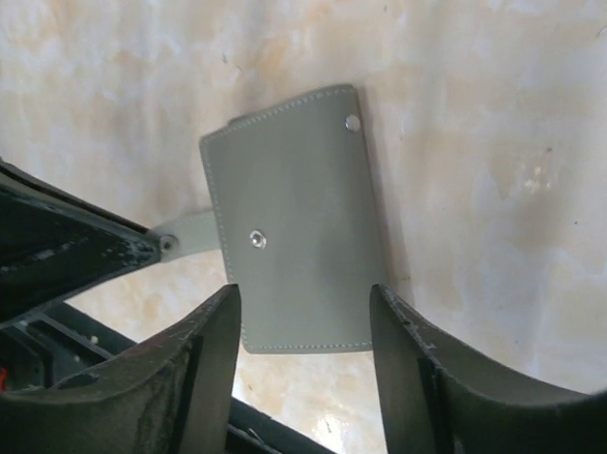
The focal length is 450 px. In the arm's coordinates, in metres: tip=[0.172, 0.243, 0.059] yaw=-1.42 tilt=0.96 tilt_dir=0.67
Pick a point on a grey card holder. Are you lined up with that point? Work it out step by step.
Grey card holder: pixel (285, 160)
Spot straight below the gripper: (364, 275)
Offset right in the image ≈ -0.036 m
Offset up in the image ≈ 0.047 m
Image right, in the arm's axes = (cos(yaw), sin(yaw)) = (cos(-1.42), sin(-1.42)) = (0.150, -0.989)
Image up, in the arm's axes = (-sin(yaw), cos(yaw)) = (0.989, 0.150)
Move = offset right × image right + offset up × image up = -0.036 × (0.150, -0.989) + 0.047 × (0.989, 0.150) = (0.041, 0.043) m
Target = tip + move = (0.172, 0.243) + (0.041, 0.043) = (0.213, 0.286) m
Distance to move = √(0.041² + 0.043²) = 0.059 m
Lined up (within 0.02 m)? 0.059 ≥ 0.02, so no
